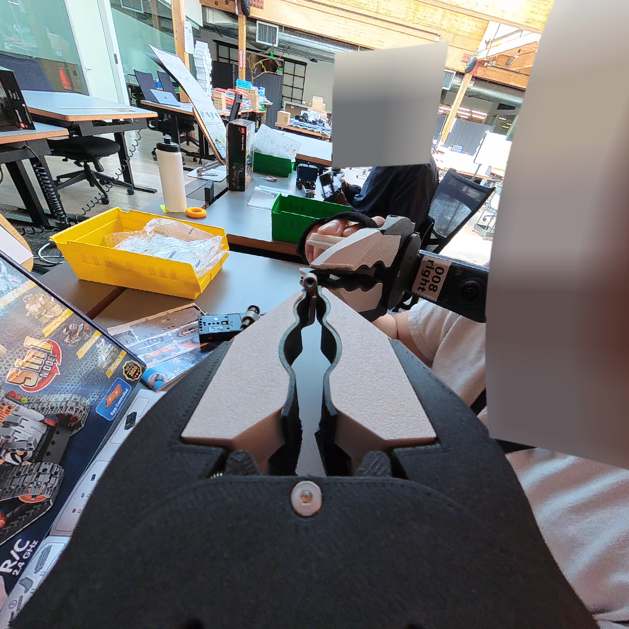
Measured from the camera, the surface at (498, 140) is 148.2 inches away.
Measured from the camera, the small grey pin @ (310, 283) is 5.4 inches away.
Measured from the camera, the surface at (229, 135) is 43.9 inches away.
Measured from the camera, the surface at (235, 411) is 2.8 inches away.
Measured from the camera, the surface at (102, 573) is 1.6 inches away.
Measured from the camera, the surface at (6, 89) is 56.1 inches away.
